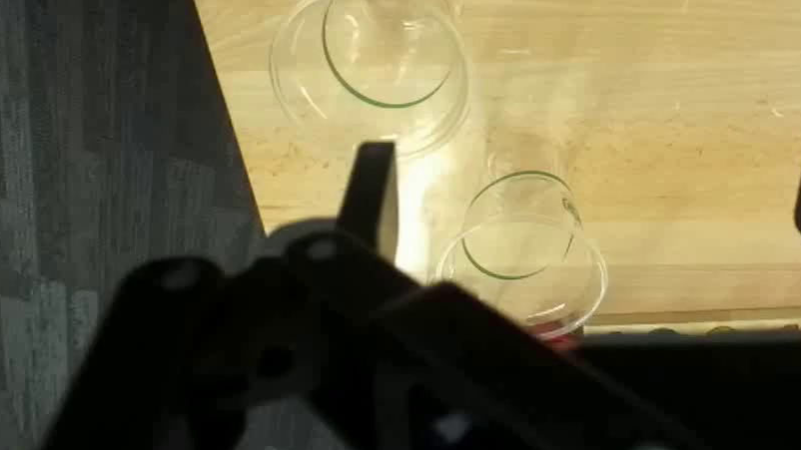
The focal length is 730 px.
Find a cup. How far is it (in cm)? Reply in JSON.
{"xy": [521, 255], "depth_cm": 50.7}
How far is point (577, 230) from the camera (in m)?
0.491
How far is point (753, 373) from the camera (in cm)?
8.7
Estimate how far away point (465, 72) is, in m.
0.436
